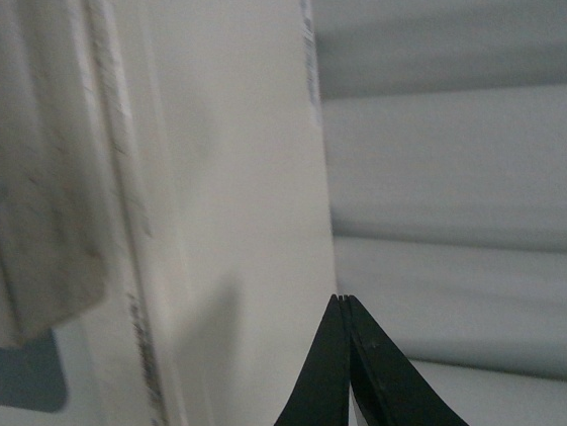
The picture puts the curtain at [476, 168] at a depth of 25.0cm.
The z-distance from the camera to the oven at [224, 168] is 14.6cm.
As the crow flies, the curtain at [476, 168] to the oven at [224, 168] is 17.7cm.
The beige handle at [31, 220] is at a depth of 9.5cm.
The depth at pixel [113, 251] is 11.1cm.
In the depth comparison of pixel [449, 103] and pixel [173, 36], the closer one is pixel [173, 36].
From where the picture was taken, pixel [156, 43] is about 11.3cm away.
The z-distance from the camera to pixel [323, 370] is 7.3cm.
